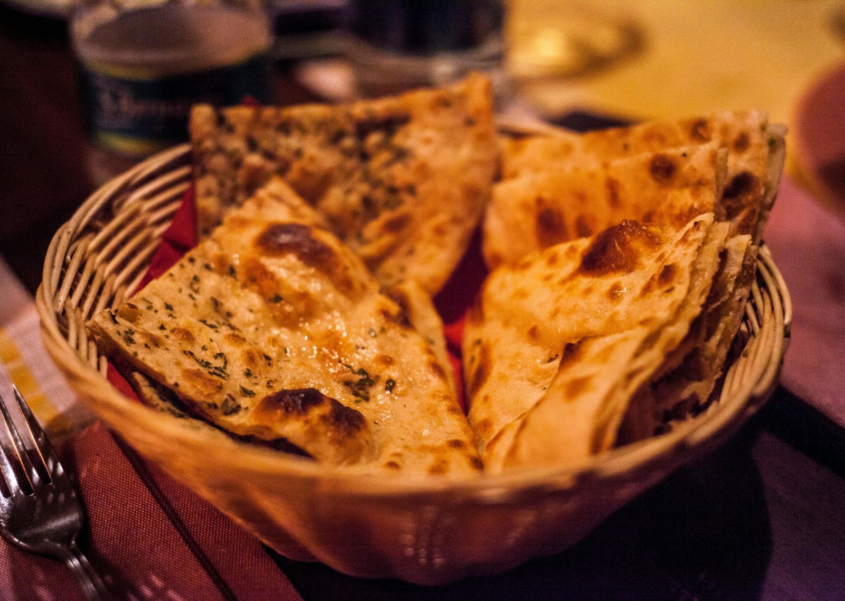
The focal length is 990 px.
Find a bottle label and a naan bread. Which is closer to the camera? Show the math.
Bottle label: pixel (162, 101), depth ≈ 44.0 cm
Naan bread: pixel (297, 345), depth ≈ 33.7 cm
Comparison: 33.7 < 44.0
Closer: naan bread
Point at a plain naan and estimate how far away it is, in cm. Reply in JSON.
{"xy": [662, 136], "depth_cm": 37.3}
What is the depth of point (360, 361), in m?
0.333
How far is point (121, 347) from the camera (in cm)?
29.5
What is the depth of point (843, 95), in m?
0.530
